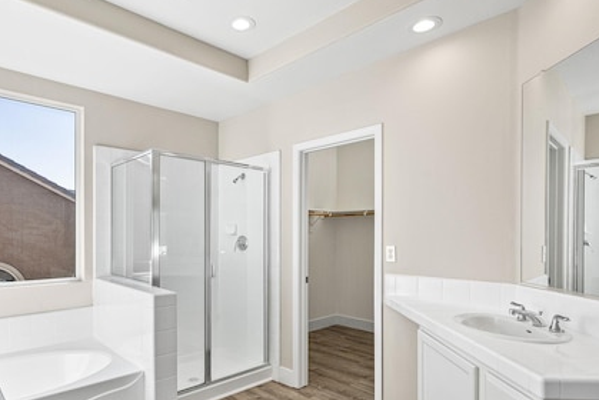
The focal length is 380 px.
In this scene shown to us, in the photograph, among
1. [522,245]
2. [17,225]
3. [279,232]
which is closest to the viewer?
[522,245]

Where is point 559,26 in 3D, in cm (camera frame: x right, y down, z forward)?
(121, -81, 210)

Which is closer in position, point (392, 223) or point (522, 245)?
point (522, 245)

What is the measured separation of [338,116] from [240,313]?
1848mm

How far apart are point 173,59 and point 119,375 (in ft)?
6.95

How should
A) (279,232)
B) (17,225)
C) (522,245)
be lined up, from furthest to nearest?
(279,232) → (17,225) → (522,245)

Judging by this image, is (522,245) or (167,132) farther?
(167,132)

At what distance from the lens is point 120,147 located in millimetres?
3236

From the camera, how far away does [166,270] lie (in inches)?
108

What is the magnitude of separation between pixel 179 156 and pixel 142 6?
1.00 metres

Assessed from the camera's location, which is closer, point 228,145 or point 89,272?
point 89,272

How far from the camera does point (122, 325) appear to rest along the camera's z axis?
2509mm

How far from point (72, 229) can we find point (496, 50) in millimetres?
3211

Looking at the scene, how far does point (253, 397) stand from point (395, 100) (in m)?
2.51

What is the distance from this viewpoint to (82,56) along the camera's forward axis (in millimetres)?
2517

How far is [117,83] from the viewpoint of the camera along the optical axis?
2.97 meters

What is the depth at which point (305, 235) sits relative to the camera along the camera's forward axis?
3.38 m

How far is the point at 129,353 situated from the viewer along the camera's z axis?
7.88 feet

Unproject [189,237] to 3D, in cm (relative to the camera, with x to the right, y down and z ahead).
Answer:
(-89, 31, 293)

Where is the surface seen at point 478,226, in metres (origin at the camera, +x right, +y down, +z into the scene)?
(1.03, 0.17, 2.40)

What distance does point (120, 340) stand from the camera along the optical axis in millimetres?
2504

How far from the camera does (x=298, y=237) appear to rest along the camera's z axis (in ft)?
10.9

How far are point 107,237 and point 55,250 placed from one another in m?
0.42
